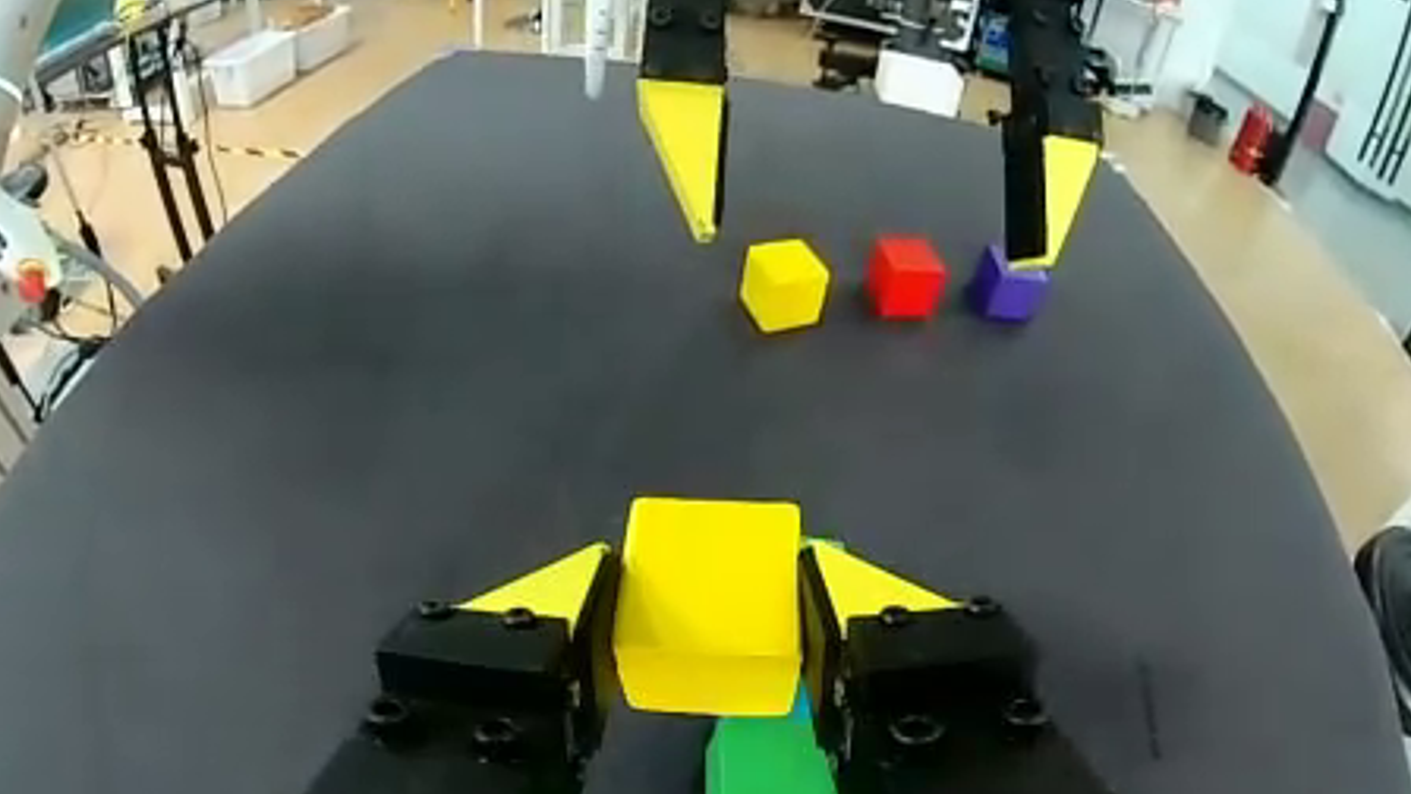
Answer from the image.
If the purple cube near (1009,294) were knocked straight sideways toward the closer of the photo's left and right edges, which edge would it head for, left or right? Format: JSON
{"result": "right"}
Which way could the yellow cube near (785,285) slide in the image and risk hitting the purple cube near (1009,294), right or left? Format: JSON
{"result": "right"}
